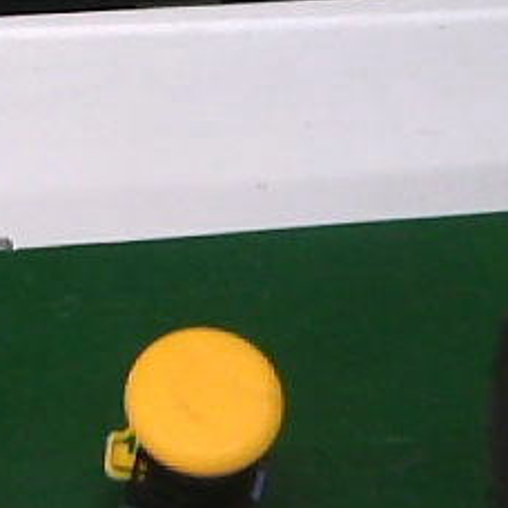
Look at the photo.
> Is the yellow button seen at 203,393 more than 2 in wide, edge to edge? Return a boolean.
false
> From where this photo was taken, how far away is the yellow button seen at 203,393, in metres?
about 0.270 m
